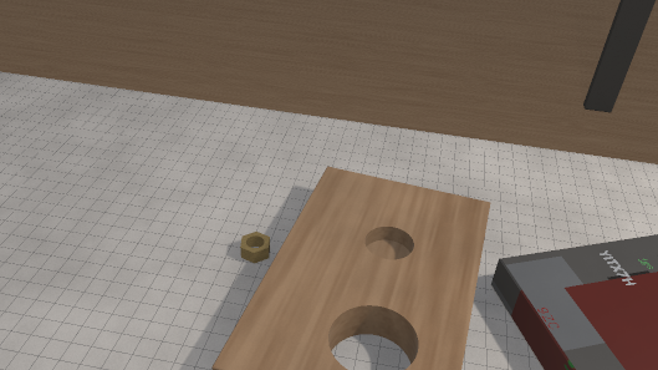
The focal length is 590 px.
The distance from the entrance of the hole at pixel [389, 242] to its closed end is 1.0 cm.
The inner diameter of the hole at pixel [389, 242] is 2.7 cm.
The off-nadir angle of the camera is 53 deg.
